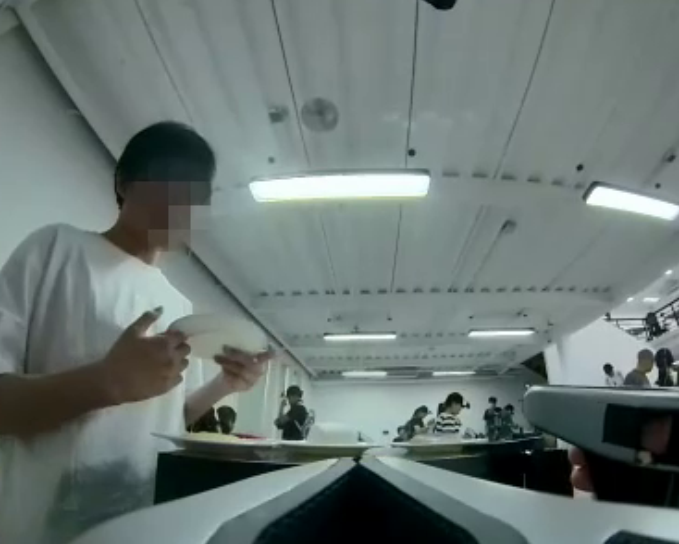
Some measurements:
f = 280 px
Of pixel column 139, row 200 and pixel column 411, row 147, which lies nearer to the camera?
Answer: pixel column 139, row 200
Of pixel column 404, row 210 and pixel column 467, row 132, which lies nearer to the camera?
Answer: pixel column 467, row 132
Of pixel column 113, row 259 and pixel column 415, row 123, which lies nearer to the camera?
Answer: pixel column 113, row 259
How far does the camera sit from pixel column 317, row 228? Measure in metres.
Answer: approximately 2.54 m
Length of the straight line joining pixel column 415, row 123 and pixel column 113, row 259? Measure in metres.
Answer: approximately 1.81 m
